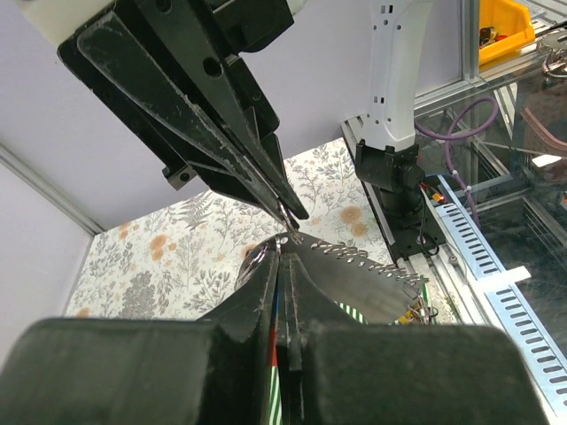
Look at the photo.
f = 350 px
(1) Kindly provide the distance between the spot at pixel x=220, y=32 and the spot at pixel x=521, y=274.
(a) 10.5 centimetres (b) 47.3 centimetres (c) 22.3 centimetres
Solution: b
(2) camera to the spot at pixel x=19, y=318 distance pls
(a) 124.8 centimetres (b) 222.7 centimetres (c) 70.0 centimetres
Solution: c
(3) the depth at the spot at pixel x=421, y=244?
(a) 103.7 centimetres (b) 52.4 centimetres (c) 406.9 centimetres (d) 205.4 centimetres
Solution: b
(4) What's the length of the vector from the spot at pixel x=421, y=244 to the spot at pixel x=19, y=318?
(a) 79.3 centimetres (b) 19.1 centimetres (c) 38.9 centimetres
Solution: a
